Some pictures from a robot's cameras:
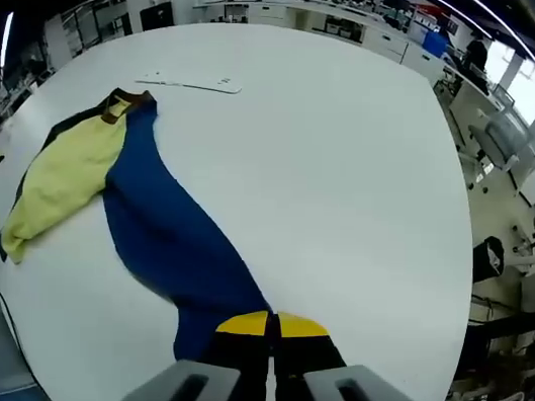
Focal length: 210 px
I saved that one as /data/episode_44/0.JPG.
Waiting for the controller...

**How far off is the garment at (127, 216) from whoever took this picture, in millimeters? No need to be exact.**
192 millimetres

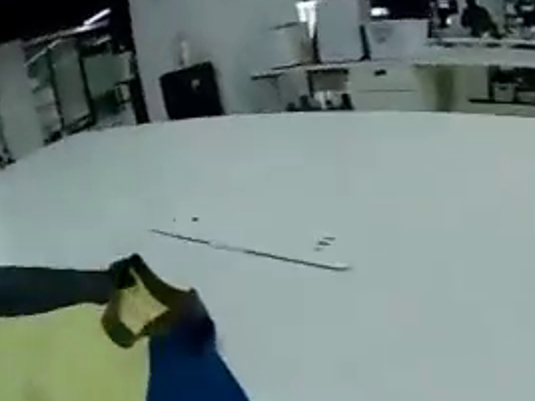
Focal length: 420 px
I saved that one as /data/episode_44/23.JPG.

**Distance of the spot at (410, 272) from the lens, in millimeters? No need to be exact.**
327 millimetres

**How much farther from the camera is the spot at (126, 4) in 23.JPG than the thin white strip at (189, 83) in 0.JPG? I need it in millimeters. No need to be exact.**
2898 millimetres

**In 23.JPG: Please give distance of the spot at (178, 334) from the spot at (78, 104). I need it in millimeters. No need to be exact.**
6506 millimetres

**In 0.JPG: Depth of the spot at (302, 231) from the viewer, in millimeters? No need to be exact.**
206 millimetres

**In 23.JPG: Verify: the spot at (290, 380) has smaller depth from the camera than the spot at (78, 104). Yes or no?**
Yes

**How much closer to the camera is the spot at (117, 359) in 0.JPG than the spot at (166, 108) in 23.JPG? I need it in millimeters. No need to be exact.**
2782 millimetres

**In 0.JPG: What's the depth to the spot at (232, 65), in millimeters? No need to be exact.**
406 millimetres

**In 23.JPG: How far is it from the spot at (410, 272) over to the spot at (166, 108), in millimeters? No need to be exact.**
2805 millimetres

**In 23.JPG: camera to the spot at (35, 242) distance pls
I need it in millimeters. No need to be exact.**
608 millimetres

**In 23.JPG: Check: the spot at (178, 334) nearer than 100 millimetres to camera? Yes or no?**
No

